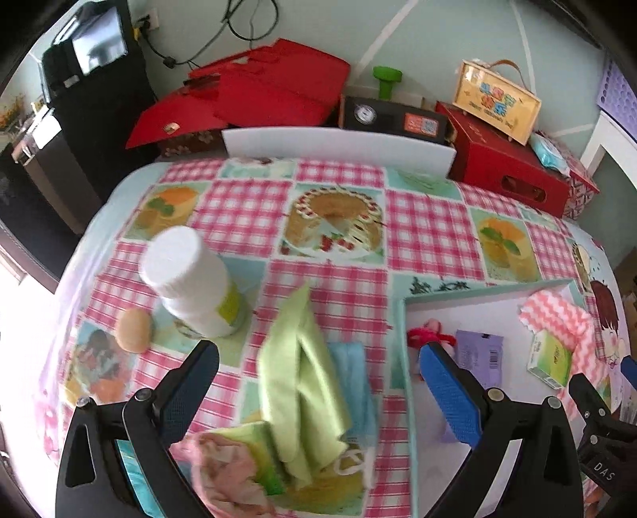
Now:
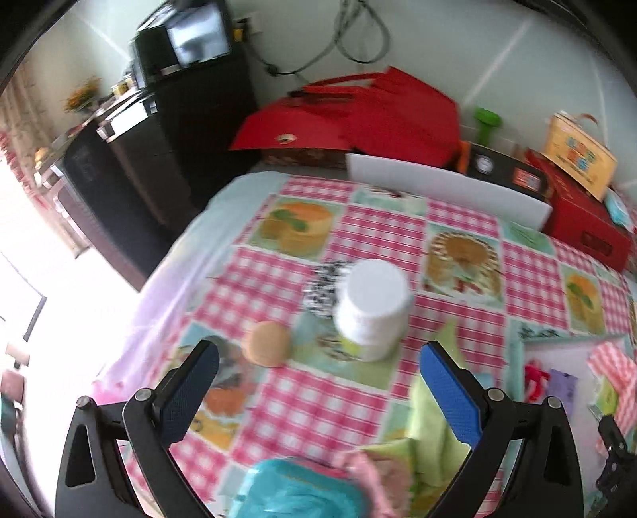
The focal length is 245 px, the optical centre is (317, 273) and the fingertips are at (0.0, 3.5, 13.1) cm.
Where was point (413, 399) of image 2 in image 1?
[261, 375]
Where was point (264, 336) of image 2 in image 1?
[128, 324]
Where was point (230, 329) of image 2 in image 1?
[109, 321]
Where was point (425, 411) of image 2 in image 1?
[271, 388]
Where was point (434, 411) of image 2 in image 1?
[282, 389]
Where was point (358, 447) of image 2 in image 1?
[209, 430]
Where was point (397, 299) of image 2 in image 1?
[185, 263]
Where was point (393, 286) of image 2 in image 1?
[182, 249]
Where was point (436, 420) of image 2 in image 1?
[286, 399]
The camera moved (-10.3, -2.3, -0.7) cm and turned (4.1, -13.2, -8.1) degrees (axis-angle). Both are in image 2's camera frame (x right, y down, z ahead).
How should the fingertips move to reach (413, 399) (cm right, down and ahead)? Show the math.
Match in image 1: (261, 375)
Lens distortion: too large to triangulate
Depth by eye ≈ 18.9 cm
Right of the camera ≈ 8.7 cm
Down from the camera ≈ 11.3 cm
Offset = (right, down, depth) − fingertips = (8.7, 11.3, 18.9) − (0.0, 3.5, 13.1) = (8.7, 7.8, 5.8) cm
Would closing now pinch that exact spot? no
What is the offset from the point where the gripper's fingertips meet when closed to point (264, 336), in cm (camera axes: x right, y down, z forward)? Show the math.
Match in image 1: (128, 324)
Lens distortion: too large to triangulate
Depth by eye ≈ 24.7 cm
Right of the camera ≈ -5.6 cm
Down from the camera ≈ 6.6 cm
Offset = (right, down, depth) − fingertips = (-5.6, 6.6, 24.7) − (0.0, 3.5, 13.1) = (-5.6, 3.1, 11.6) cm
Would closing now pinch that exact spot? no
